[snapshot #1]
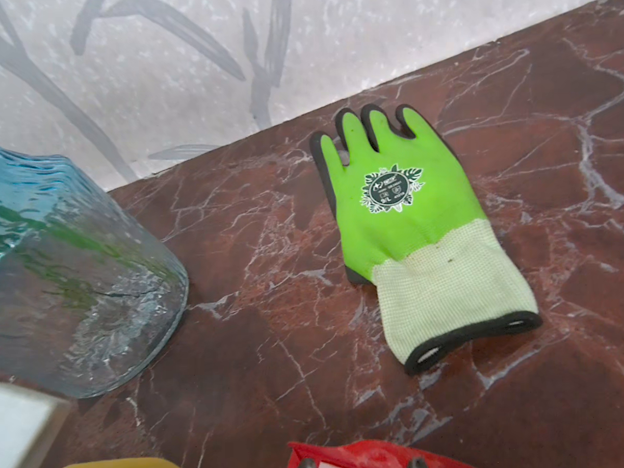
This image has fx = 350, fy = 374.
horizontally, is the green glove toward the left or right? Right.
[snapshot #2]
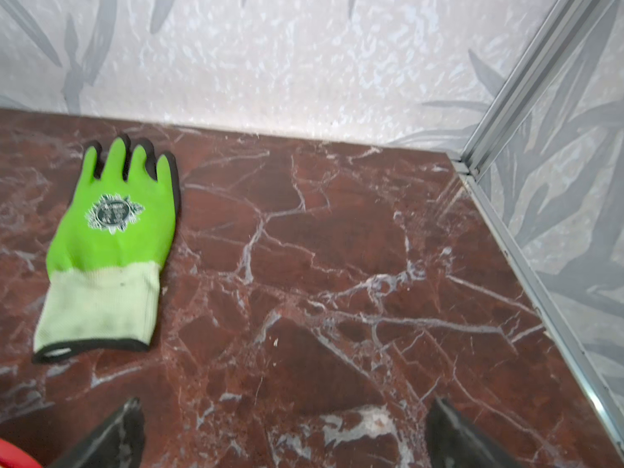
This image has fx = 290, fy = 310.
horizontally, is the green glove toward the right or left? Left.
